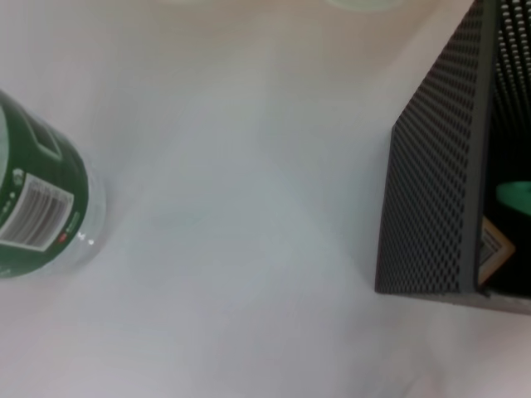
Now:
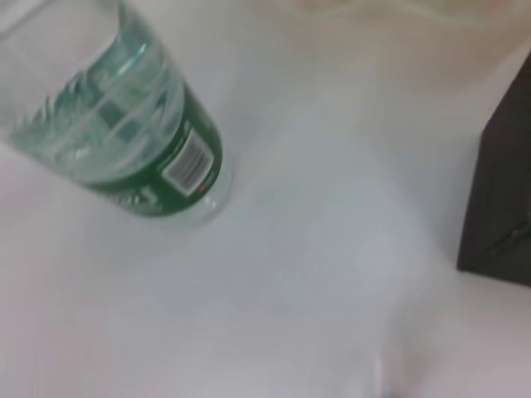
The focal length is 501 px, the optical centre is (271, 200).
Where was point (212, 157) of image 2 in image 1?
[71, 195]
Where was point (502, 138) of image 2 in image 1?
[415, 151]
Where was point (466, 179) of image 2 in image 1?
[379, 185]
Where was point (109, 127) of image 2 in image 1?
out of view
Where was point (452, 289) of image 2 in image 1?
[373, 313]
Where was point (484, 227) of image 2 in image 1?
[402, 258]
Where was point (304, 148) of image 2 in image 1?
[194, 161]
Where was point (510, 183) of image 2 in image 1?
[429, 219]
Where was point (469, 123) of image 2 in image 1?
[377, 119]
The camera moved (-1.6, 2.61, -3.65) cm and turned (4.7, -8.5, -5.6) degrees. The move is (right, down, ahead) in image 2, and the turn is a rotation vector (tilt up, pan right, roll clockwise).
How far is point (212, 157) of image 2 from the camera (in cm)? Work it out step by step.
Match in image 1: (71, 195)
Lens distortion: small
Corrected for the turn = (71, 195) rotated by (-4.7, 8.5, 5.6) degrees = (152, 220)
Parallax in y = 220 − 157 = 63 px
Pixels from centre = 220 − 200 = 20 px
Depth = (focal length × move down − pixels from centre × move ahead) / parallax = (501 × 2.61 − 20 × (-3.65)) / 63 = (1307.61 − (-73)) / 63 = 1380.61 / 63 = 21.9 cm
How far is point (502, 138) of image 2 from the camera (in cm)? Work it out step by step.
Match in image 1: (415, 151)
Lens distortion: small
Corrected for the turn = (415, 151) rotated by (-4.7, 8.5, 5.6) degrees = (501, 209)
Parallax in y = 209 − 138 = 71 px
Pixels from centre = 209 − 200 = 9 px
Depth = (focal length × move down − pixels from centre × move ahead) / parallax = (501 × 2.61 − 9 × (-3.65)) / 71 = (1307.61 − (-32.85)) / 71 = 1340.46 / 71 = 18.9 cm
